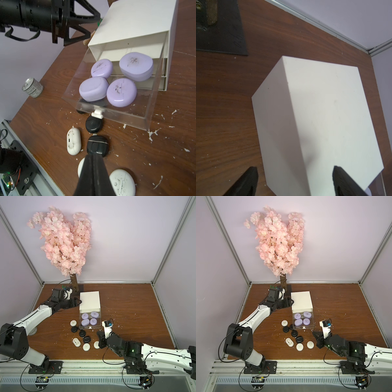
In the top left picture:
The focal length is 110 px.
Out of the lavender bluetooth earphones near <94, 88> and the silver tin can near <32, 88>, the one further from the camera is the silver tin can.
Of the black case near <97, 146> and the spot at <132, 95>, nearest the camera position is the spot at <132, 95>.
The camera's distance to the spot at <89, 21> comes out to 245 mm.
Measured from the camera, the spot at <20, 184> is 308 mm away.
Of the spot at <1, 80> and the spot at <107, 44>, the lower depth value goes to the spot at <107, 44>.
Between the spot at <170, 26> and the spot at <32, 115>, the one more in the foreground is the spot at <170, 26>.
